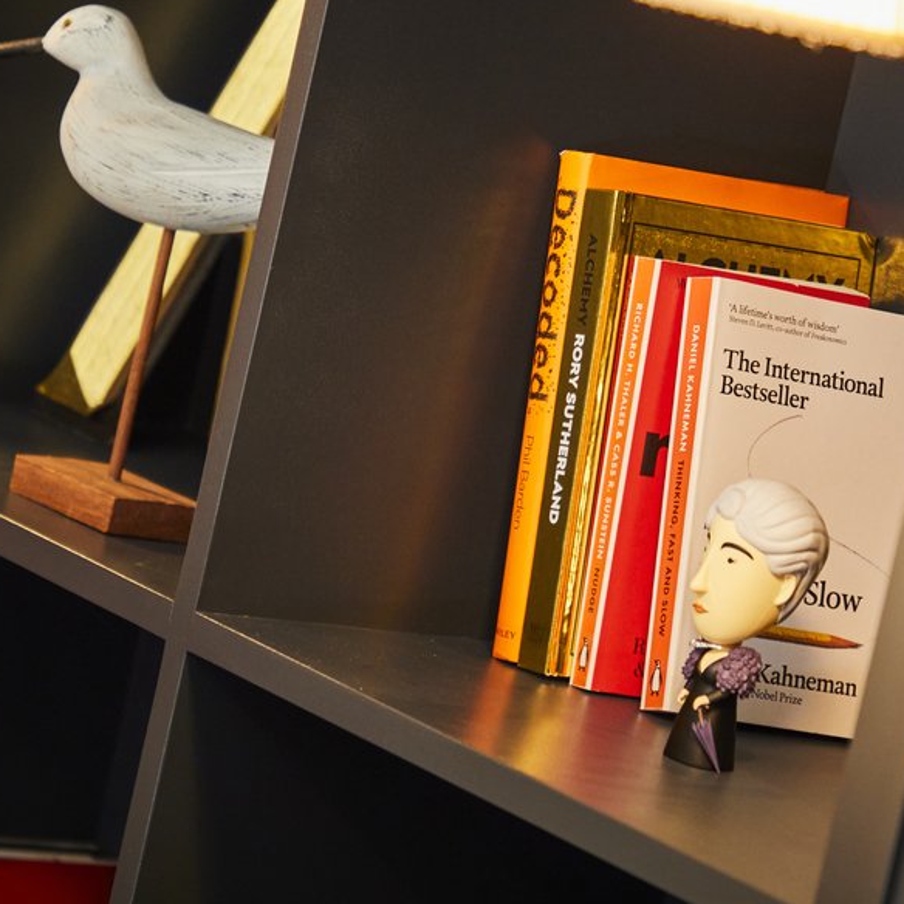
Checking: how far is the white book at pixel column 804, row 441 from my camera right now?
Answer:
1.32 meters
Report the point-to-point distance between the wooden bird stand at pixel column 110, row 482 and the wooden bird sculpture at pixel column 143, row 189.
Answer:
0.14 meters
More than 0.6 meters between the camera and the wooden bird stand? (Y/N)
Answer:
Y
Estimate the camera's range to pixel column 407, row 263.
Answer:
1.34 meters
